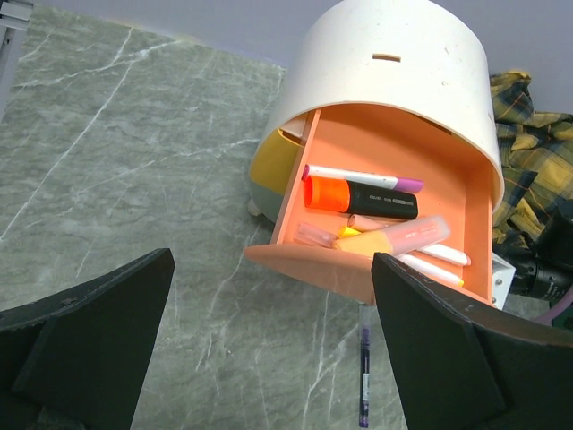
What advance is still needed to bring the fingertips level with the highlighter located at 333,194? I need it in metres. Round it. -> 0.10 metres
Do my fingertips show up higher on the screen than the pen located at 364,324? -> yes
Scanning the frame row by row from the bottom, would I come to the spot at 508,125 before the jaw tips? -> no
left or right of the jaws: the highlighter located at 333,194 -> right
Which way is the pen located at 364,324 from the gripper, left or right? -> right
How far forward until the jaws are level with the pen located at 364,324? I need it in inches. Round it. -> 4 inches
